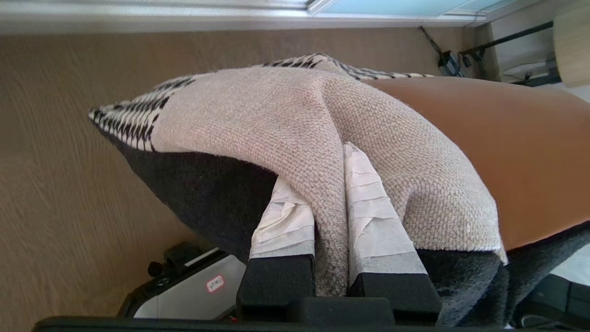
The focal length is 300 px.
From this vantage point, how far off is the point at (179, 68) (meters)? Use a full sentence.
The point at (179, 68) appears at a camera distance of 0.748 m.

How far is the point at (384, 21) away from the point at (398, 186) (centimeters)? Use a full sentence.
The segment joining the point at (384, 21) and the point at (398, 186) has a length of 130.3 cm.

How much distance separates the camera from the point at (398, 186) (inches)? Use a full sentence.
The point at (398, 186) is at a depth of 4.8 in.

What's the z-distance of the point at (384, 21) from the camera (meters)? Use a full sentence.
The depth of the point at (384, 21) is 1.227 m.

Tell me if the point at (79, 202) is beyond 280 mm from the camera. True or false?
true

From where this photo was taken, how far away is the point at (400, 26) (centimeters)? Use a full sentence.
In camera coordinates, the point at (400, 26) has a depth of 132.6 cm.

